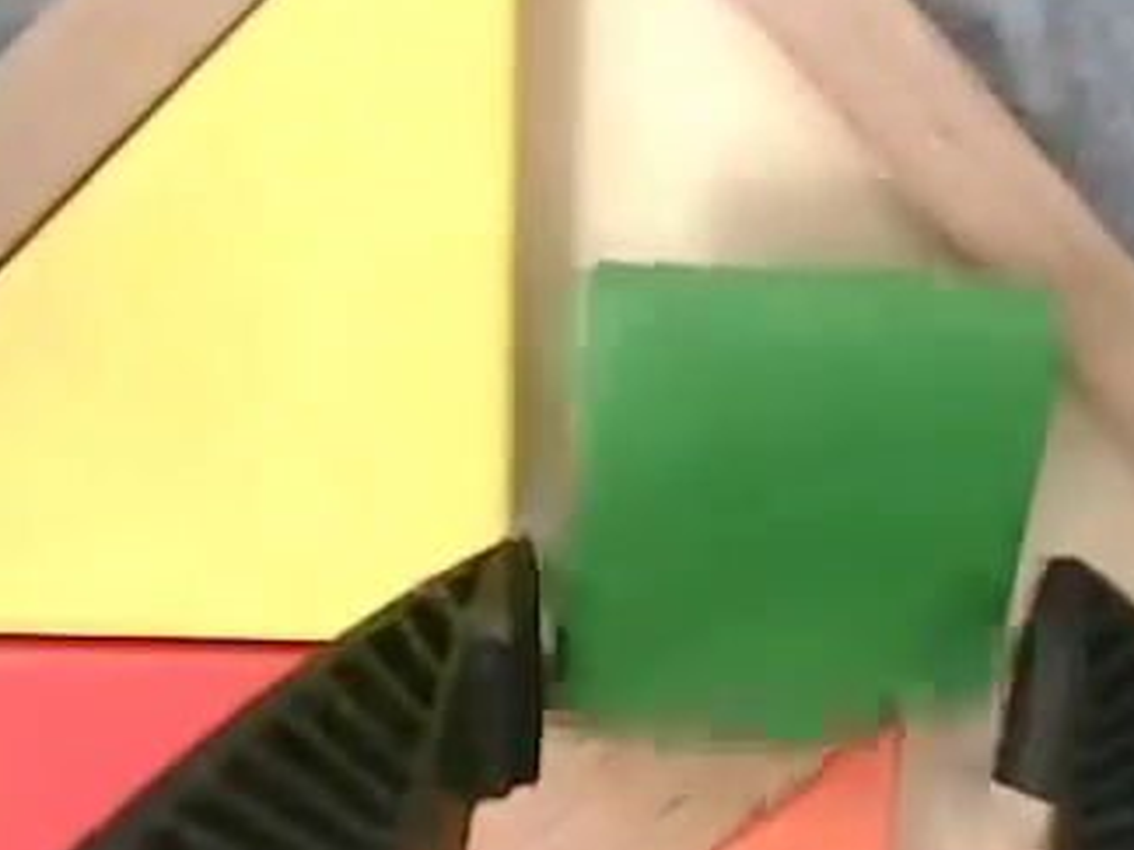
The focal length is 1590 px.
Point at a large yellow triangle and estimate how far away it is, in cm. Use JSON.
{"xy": [215, 414], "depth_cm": 13.3}
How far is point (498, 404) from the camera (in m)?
0.132
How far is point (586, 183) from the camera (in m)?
0.133
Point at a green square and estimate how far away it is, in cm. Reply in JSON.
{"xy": [806, 442], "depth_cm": 11.6}
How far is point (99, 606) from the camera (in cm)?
13.7
